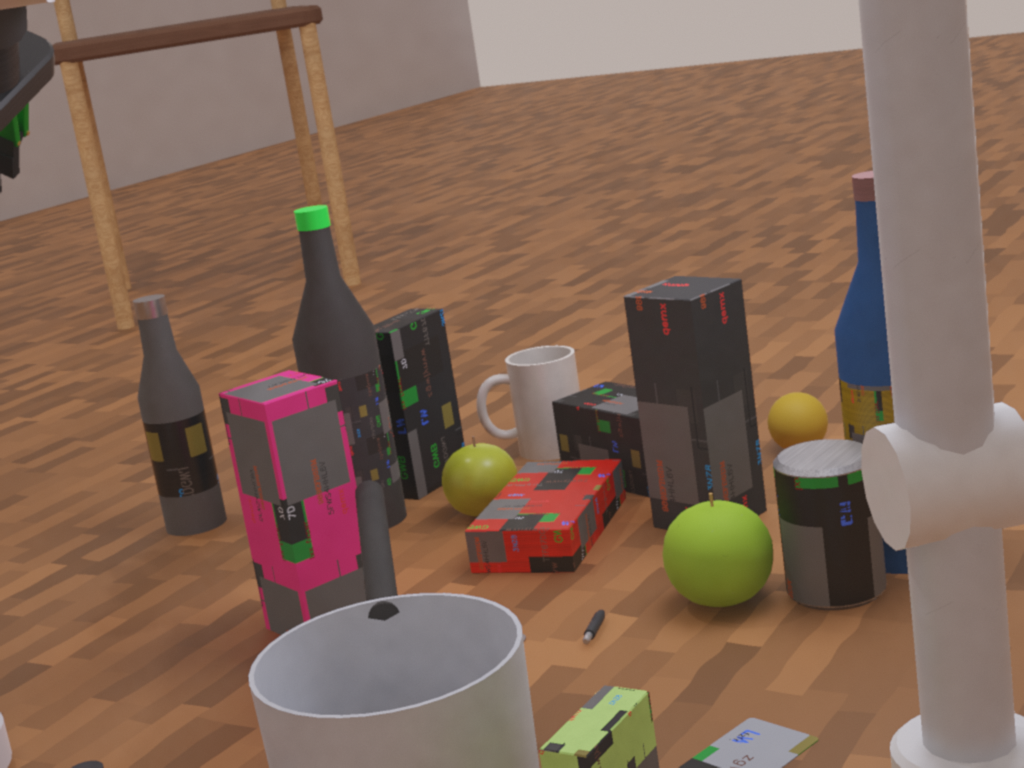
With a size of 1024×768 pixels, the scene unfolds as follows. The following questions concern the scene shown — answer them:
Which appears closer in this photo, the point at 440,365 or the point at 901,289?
the point at 901,289

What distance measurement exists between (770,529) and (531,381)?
1.110 feet

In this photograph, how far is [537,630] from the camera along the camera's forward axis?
1189 millimetres

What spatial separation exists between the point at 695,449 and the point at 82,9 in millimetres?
3674

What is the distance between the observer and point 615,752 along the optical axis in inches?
33.30

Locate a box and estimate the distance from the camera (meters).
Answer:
(546,517), 1.310 meters

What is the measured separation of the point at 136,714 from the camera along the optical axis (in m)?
1.151

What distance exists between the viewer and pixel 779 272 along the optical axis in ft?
7.387

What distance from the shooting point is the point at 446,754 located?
2.950ft

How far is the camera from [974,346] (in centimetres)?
79.6

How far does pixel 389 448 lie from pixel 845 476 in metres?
0.485

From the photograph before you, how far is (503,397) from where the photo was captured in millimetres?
1829

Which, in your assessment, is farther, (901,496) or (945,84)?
(901,496)

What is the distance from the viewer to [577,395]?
151.2cm

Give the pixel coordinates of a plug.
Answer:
[593, 626]

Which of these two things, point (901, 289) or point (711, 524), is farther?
point (711, 524)

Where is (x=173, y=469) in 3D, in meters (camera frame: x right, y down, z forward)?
(-0.325, 0.082, 1.502)

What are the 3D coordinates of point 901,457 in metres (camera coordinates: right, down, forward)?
(0.201, 0.038, 0.806)

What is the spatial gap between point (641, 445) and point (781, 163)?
6.326 feet
